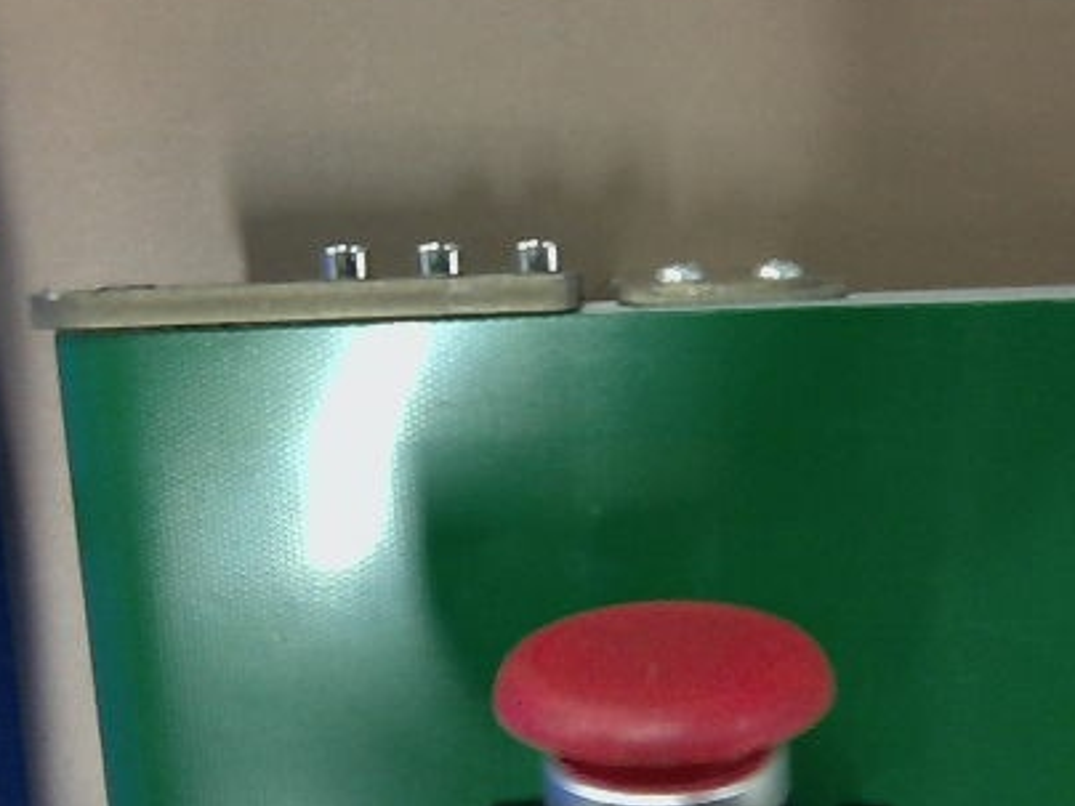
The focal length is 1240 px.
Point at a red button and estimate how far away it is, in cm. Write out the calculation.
Position in the image: (655, 695)
Edge pixels: (496, 695), (834, 695)
Apparent size = 834 - 496 = 338 px
Physical size: about 4.2 cm
Distance from the camera = focal length * physical size / apparent size = 1240 * 4.2 / 338 = 15.4 cm
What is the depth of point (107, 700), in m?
0.206
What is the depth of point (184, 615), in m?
0.198
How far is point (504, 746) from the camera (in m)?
0.199
